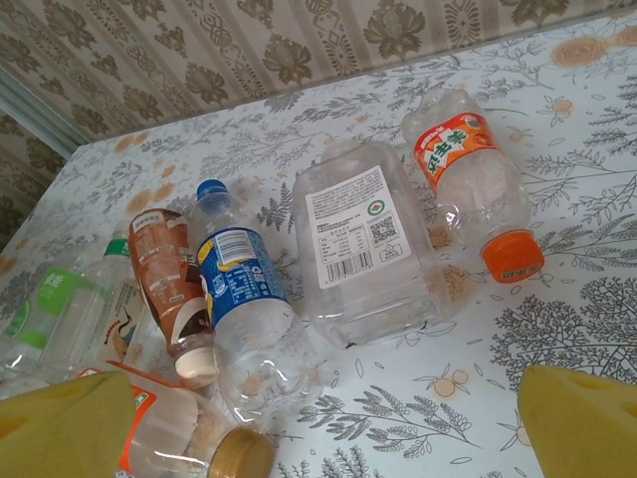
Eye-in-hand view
Question: Say whether the arm needs to shift left or right to align with the gold cap near (244,455).
Answer: left

Question: Do the fingers need to come up or go down in the wrist cam's view to aim at the gold cap near (244,455)?
Answer: down

Question: Measure the gap from the fingertips to the blue-capped bottle near (264,351). In centimetres, please.
Answer: 14.5

Question: With 9 cm more along my pointing direction, would I still be short of the white label near (359,238)?
Answer: Yes.

